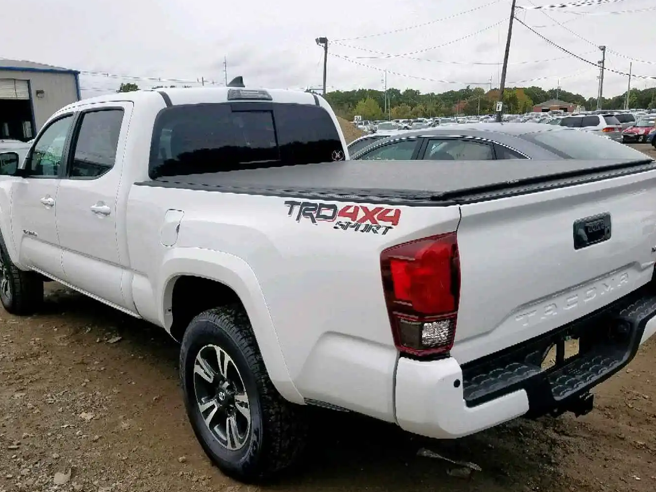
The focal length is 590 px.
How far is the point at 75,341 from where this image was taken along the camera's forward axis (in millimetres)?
5004

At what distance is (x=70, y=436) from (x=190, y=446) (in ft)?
2.46

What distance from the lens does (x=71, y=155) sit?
168 inches

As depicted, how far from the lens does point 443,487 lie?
2.94m

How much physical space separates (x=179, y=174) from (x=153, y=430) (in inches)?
61.1

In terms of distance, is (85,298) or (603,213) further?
(85,298)

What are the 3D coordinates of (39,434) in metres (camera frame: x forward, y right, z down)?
(3.50, -1.72, 1.13)

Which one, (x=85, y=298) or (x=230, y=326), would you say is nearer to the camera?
(x=230, y=326)

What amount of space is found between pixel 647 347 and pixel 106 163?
4232mm

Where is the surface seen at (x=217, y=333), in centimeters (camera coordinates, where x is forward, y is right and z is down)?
(285, -53, 42)

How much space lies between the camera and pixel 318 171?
12.0 feet

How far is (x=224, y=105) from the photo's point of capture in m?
3.92

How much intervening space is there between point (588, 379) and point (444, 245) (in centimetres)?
113

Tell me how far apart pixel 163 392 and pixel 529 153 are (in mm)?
3979

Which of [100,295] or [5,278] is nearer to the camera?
[100,295]

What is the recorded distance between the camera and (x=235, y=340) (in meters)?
2.74

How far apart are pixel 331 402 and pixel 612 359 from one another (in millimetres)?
1386

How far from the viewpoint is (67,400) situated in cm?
395

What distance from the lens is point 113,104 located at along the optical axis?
12.8 feet

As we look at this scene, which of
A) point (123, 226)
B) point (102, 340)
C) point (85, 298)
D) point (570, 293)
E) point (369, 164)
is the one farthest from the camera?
point (85, 298)

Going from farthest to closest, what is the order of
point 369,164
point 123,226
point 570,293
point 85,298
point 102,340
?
1. point 85,298
2. point 102,340
3. point 369,164
4. point 123,226
5. point 570,293

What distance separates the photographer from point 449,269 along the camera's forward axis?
2.04m

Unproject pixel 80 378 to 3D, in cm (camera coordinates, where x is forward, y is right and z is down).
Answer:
(430, -182, 97)
